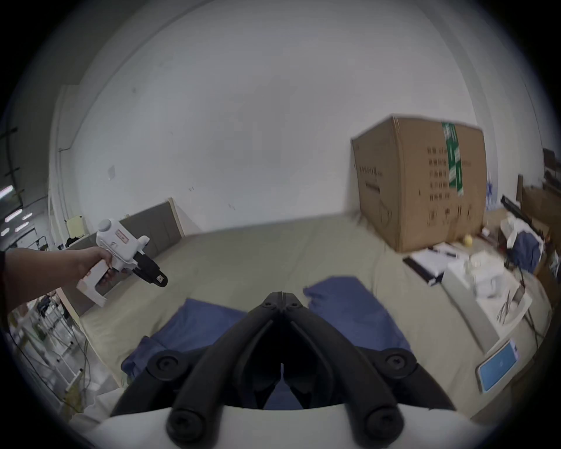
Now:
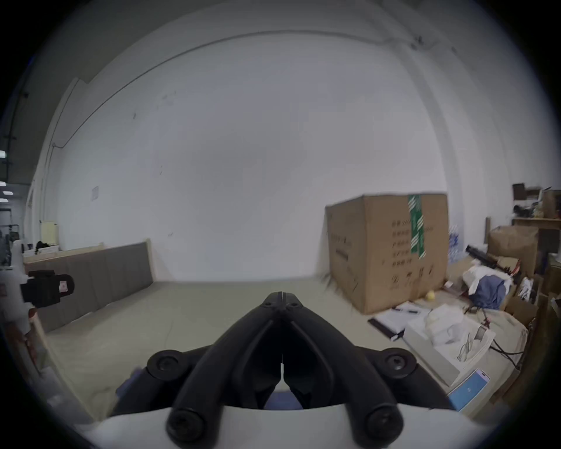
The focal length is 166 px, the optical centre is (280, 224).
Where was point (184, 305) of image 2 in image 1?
[210, 254]
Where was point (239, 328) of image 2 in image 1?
on the gripper
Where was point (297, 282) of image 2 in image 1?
[325, 220]
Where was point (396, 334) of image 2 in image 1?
[434, 278]
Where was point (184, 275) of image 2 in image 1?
[210, 226]
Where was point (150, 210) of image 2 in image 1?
[168, 169]
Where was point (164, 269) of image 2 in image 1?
[190, 223]
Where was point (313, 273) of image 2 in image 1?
[342, 210]
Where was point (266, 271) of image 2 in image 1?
[292, 210]
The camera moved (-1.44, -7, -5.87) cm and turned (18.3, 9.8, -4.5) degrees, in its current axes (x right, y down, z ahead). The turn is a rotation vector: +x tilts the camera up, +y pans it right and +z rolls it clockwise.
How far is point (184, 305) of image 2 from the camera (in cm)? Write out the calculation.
Match in image 1: (210, 254)
Lens distortion: too large to triangulate
Depth by eye ≈ 76.0 cm
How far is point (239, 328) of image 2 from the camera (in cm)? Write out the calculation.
Match in image 1: it moves with the camera, so can't triangulate
Depth by eye ≈ 6.7 cm
